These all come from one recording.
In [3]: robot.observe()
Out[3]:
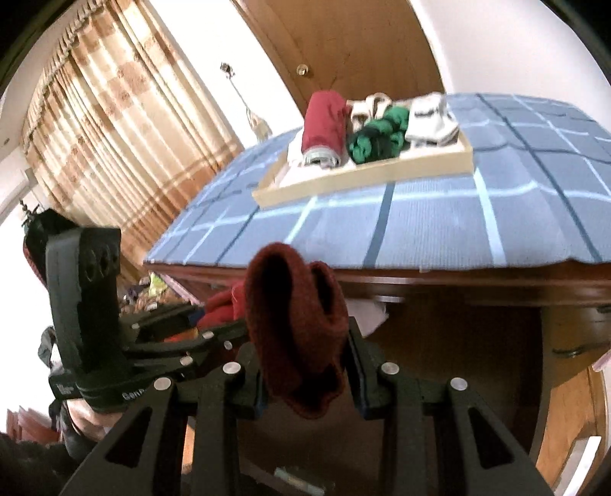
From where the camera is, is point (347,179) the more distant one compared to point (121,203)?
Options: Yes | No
No
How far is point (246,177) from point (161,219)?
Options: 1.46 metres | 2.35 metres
1.46 metres
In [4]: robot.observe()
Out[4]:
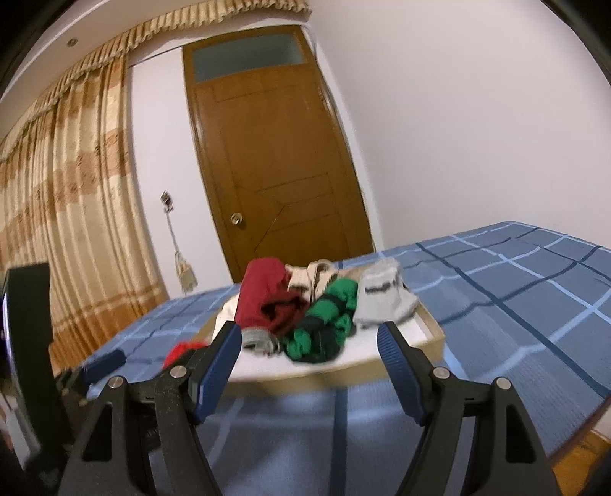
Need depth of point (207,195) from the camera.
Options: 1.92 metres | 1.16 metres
1.16 metres
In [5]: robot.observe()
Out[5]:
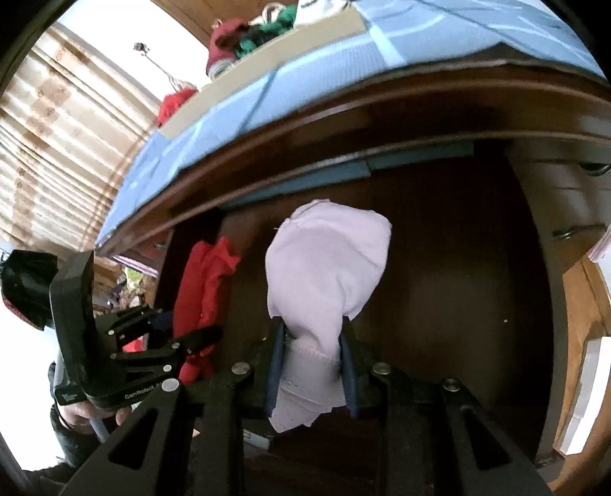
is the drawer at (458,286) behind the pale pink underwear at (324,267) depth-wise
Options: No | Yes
Yes
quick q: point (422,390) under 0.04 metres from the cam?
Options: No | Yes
No
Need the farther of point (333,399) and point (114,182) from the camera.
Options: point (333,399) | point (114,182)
point (114,182)
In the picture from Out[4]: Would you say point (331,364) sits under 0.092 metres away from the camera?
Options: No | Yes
No
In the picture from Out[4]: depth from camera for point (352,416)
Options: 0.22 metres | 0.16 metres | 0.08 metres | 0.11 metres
0.16 metres
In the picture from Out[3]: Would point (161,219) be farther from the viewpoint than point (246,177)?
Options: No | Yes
Yes
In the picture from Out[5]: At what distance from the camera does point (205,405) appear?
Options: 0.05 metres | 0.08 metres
0.05 metres
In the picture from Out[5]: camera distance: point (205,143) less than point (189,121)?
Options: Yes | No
Yes
